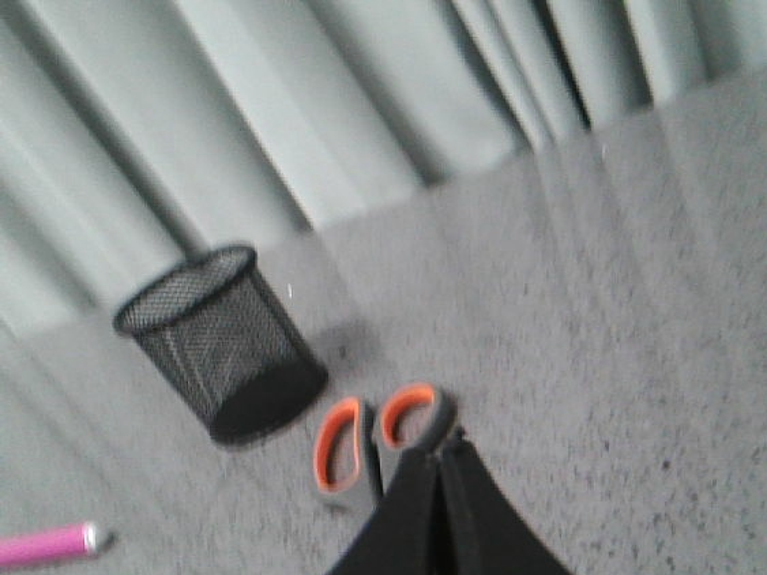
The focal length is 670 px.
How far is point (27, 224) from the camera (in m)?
0.776
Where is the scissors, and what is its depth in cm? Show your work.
Location: (356, 470)
Edge pixels: (319, 490), (430, 384)
Apparent span = sqrt((430 - 319)**2 + (490 - 384)**2) = 153 px
Physical span ~ 7.7 cm
Depth = focal length * physical span / apparent span = 670 * 7.7 / 153 = 33.7 cm
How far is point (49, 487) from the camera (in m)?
0.469
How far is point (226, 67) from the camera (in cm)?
62.6
